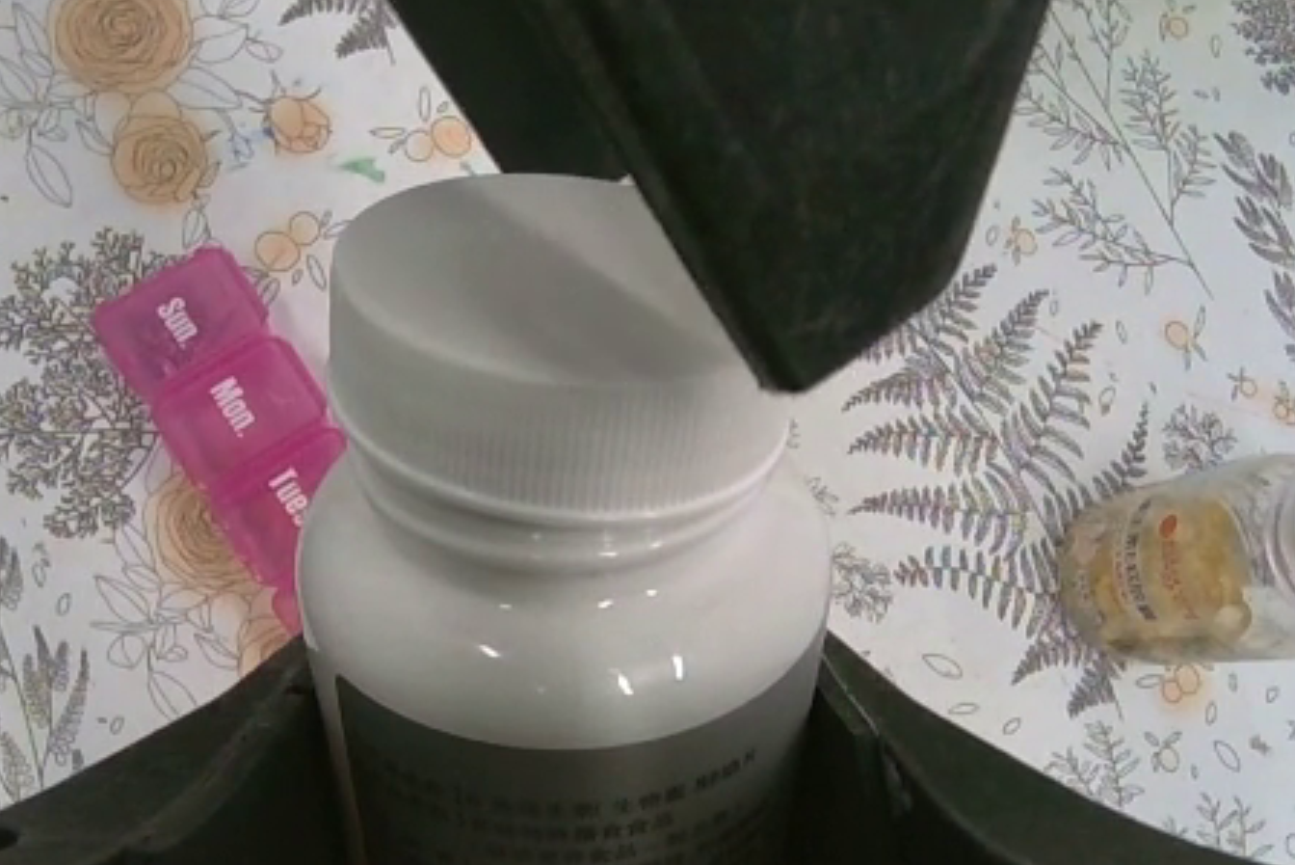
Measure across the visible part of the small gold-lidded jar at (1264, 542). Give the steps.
Actual size: about 4.9 cm
Edges: (1262, 458), (1269, 660)
Apparent size = sqrt((1269 - 1262)^2 + (660 - 458)^2) = 202 px
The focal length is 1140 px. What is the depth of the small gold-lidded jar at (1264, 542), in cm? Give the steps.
Depth = focal length * actual size / apparent size = 1140 * 4.9 / 202 = 27.7 cm
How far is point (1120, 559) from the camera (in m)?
0.30
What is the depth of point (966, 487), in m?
0.33
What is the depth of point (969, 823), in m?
0.08
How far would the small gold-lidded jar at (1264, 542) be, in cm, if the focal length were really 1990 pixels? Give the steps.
Depth = focal length * actual size / apparent size = 1990 * 4.9 / 202 = 48.3 cm
